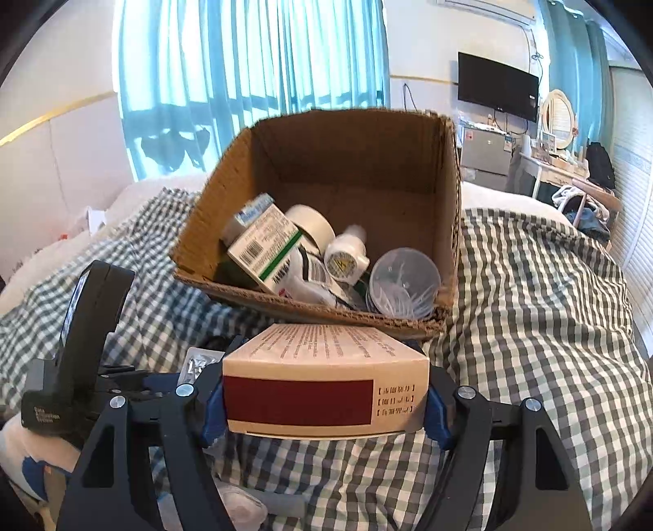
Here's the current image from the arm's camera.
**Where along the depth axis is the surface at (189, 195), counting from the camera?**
472 millimetres.

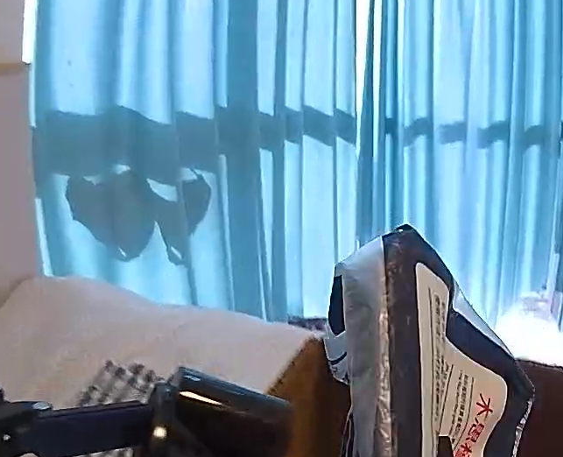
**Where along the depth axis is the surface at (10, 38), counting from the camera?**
903 millimetres.

